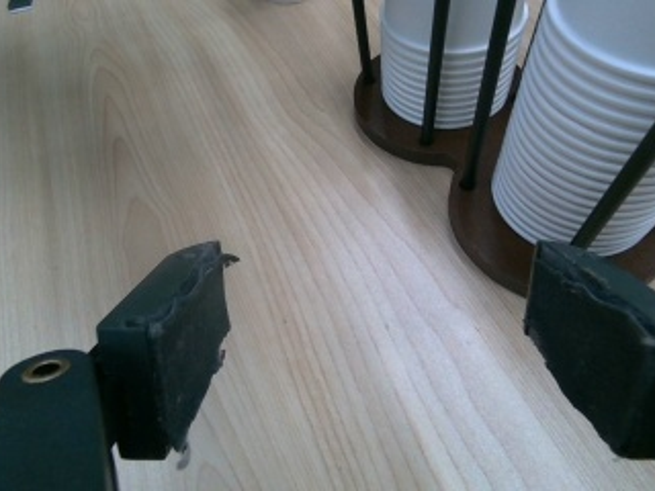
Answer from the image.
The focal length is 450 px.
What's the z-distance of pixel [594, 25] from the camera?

130 millimeters.

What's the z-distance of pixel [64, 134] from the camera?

308 millimeters.

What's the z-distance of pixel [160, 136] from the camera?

296 millimeters.

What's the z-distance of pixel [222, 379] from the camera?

201 millimeters.

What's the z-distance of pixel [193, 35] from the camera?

357 millimeters.

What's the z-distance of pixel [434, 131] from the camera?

252 millimeters.

